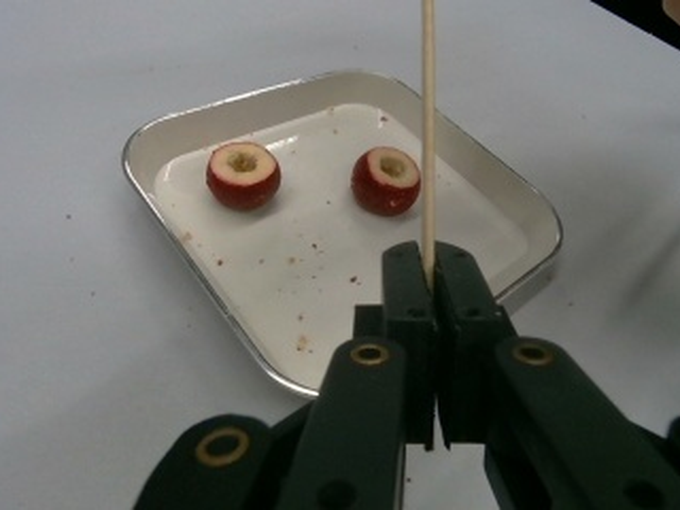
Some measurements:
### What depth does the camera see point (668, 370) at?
7.1 in

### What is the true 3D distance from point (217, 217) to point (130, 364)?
2.7 in

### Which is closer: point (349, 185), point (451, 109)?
Point (349, 185)

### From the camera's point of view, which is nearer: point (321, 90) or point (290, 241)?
Point (290, 241)

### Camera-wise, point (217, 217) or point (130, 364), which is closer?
Point (130, 364)

